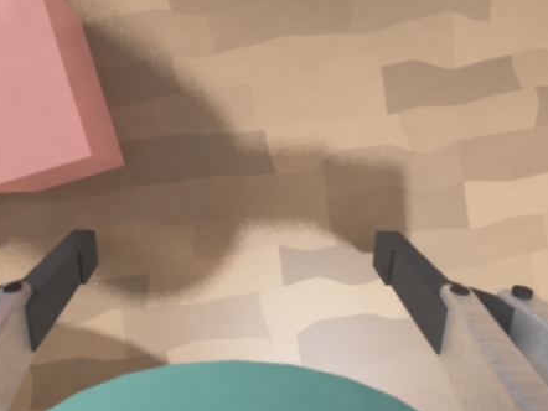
The block located at (15, 79) and point (115, 77) are 4.7 centimeters apart.
Point (371, 133) lies at a distance from point (36, 354) of about 14.5 centimeters.
Straight-line distance, point (160, 239) to point (208, 140): 4.0 centimeters.
Of the block located at (15, 79) and point (340, 265), the one in front from the camera's view is the block located at (15, 79).
Point (371, 133) has a depth from the camera of 16.6 centimeters.
The depth of point (36, 354) is 15.4 centimeters.
